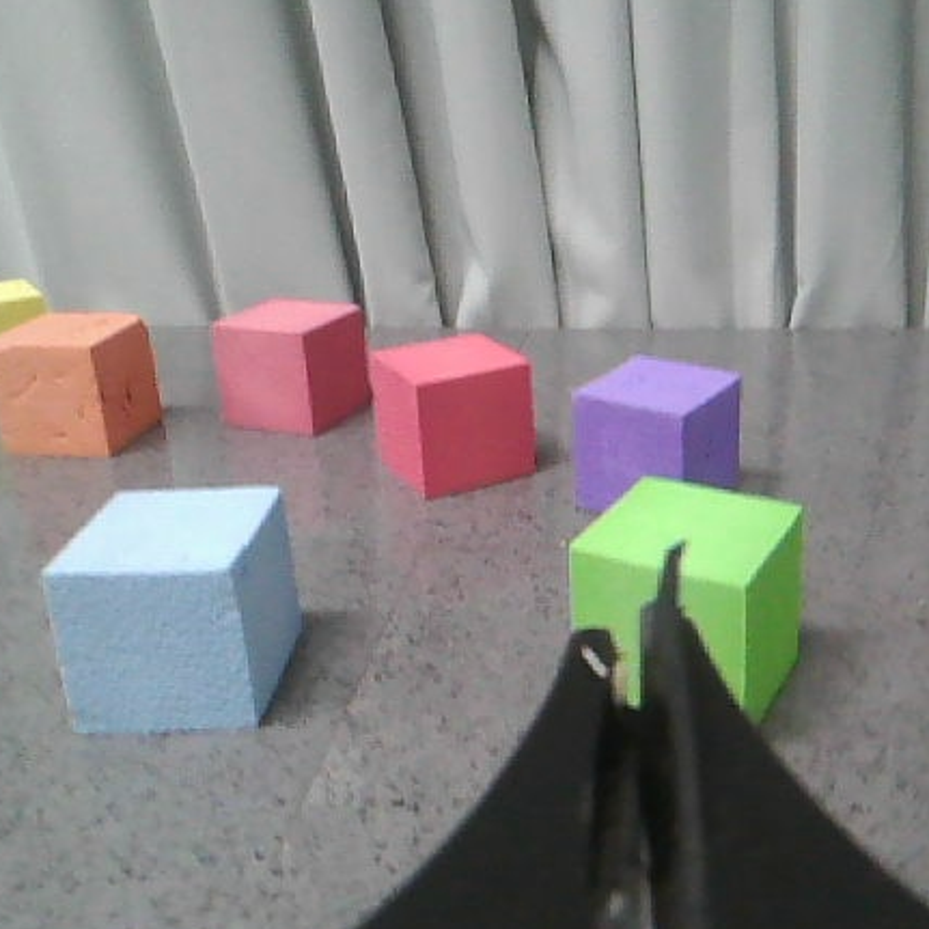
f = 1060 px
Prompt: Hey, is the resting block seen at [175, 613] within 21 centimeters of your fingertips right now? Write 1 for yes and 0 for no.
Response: 0

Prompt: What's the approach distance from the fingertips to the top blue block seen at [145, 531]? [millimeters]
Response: 226 millimeters.

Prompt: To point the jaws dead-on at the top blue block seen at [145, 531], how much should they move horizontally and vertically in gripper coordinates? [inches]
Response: Left by 6.5 inches and down by 3.7 inches.

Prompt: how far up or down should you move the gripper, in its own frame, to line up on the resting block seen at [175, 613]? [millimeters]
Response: Down by 107 millimeters.

